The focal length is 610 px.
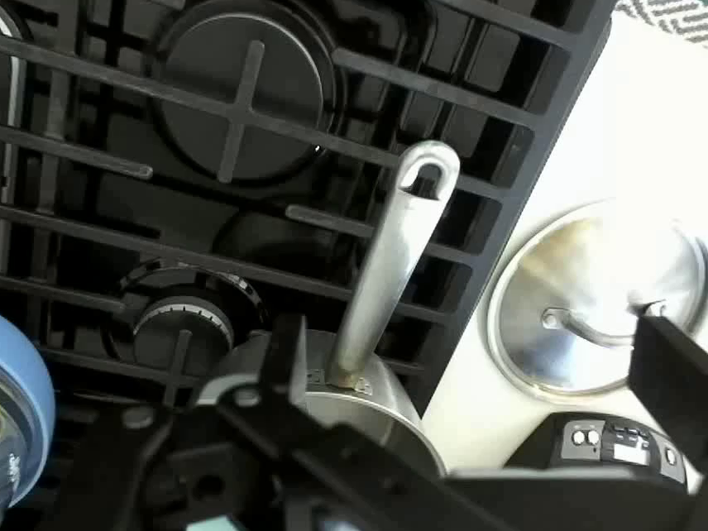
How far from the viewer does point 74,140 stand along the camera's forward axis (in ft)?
1.251

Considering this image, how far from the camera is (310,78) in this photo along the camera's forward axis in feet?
1.309

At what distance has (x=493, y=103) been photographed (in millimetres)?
378

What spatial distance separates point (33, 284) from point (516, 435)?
40.3cm

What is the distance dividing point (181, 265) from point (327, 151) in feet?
0.426

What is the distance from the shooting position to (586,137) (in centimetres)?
42.7

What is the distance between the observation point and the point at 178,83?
0.389 m

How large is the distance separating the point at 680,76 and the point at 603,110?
0.054 metres

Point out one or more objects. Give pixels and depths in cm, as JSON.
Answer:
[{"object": "steel lid", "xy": [591, 313], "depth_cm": 47.7}]

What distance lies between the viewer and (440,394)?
50.5 centimetres

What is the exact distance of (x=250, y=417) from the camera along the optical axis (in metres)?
0.109

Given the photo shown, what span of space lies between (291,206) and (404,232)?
12.0 cm

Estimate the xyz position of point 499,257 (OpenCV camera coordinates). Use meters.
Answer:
(0.101, -0.005, 0.424)

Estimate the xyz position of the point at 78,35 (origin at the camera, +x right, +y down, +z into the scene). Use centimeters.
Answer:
(-16.0, -13.4, 35.4)

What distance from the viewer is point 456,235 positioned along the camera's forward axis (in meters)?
0.442

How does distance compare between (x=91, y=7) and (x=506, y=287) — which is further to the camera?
(x=506, y=287)

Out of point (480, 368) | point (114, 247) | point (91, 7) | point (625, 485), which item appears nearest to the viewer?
point (625, 485)

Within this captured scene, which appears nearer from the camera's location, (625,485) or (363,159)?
(625,485)
